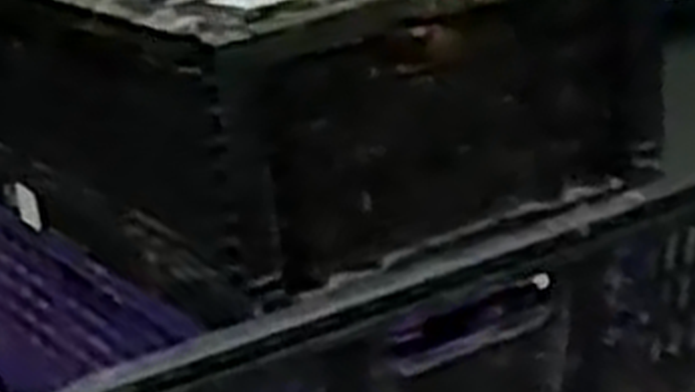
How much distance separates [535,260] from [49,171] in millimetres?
487

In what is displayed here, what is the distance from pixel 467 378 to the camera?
891mm

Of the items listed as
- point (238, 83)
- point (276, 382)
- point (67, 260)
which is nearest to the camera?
point (276, 382)

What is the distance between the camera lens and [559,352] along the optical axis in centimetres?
93.2

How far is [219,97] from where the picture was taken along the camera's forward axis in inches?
36.13

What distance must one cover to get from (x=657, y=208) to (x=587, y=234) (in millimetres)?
55

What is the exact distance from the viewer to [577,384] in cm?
95.8

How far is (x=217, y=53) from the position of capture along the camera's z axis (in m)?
0.907

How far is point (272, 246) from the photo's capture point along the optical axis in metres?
0.984

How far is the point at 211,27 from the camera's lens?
0.966 m

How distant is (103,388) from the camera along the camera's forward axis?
0.753 m

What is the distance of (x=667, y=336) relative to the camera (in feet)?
3.239

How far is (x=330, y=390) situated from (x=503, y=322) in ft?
0.417

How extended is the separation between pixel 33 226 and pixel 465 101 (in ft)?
1.493

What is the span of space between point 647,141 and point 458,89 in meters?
0.197

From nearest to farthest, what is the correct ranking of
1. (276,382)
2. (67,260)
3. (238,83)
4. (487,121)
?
(276,382), (238,83), (487,121), (67,260)

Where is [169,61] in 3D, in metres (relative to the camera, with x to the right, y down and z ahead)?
(-0.116, -0.088, 0.959)

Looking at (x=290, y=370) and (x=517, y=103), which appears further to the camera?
(x=517, y=103)

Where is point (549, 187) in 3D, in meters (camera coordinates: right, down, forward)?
(0.150, -0.006, 1.088)

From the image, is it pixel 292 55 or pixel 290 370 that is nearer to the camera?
pixel 290 370

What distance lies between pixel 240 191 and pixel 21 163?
14.31 inches

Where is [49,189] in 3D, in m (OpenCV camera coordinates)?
(-0.249, -0.005, 1.221)

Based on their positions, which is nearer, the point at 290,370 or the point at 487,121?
the point at 290,370
